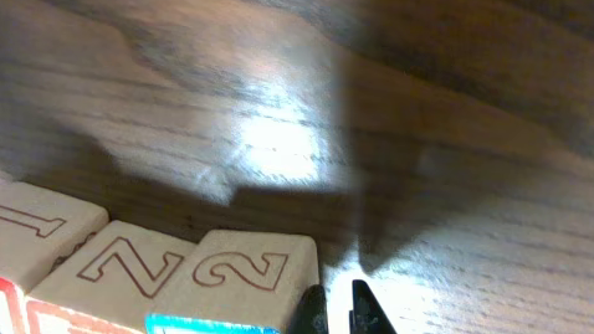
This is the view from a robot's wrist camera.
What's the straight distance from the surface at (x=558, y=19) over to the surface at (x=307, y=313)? 7.1 centimetres
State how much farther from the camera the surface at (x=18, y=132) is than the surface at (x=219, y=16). 2.6 centimetres
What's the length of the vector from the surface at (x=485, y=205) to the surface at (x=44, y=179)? 11.5 centimetres
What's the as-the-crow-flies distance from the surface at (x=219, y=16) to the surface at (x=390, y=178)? 5.0 centimetres
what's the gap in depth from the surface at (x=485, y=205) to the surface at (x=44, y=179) 2.9 centimetres
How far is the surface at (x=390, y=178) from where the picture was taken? 8.9 centimetres
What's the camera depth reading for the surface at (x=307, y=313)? 7.8 centimetres
